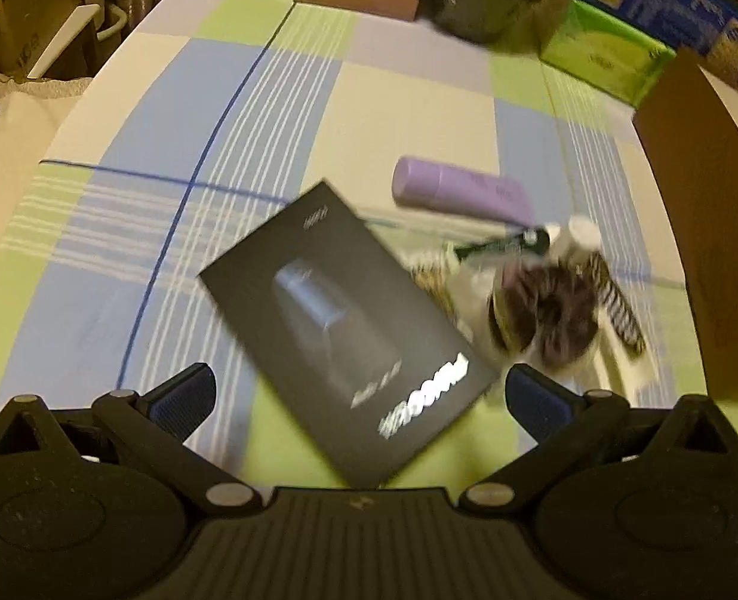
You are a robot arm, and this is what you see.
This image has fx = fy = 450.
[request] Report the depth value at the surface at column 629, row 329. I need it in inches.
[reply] approximately 9.8 inches
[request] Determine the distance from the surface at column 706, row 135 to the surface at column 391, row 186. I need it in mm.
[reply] approximately 305 millimeters
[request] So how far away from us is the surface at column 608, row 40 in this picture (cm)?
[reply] approximately 38.0 centimeters
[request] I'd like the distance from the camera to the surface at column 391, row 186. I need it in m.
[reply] approximately 0.301 meters
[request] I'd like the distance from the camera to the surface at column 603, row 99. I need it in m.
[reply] approximately 0.434 meters
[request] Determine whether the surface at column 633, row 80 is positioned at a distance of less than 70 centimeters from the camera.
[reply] yes
